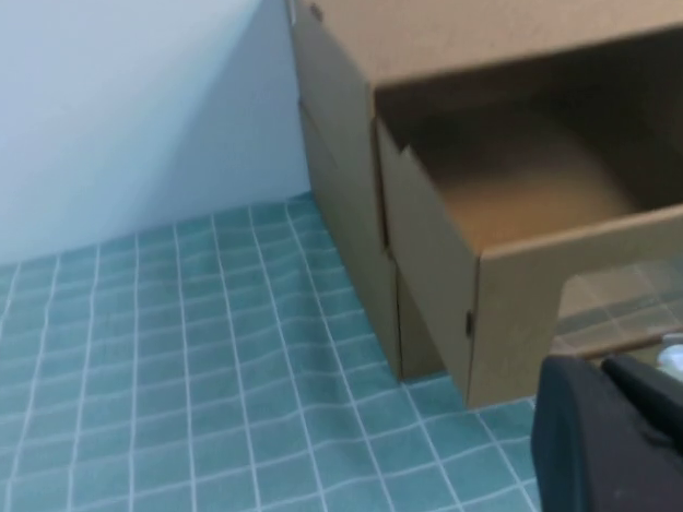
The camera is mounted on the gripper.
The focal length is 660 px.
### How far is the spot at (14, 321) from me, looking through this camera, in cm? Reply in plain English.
The depth of the spot at (14, 321) is 68.5 cm.

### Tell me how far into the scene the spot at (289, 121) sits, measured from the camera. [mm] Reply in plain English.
The spot at (289, 121) lies at roughly 770 mm from the camera.

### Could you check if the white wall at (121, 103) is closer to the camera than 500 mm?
no

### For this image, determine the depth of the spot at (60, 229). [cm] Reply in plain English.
The camera sees the spot at (60, 229) at a depth of 76.9 cm.

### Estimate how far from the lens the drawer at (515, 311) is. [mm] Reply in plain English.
The drawer at (515, 311) appears at a camera distance of 343 mm.

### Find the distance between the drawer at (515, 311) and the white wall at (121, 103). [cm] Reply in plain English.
The segment joining the drawer at (515, 311) and the white wall at (121, 103) has a length of 51.7 cm.

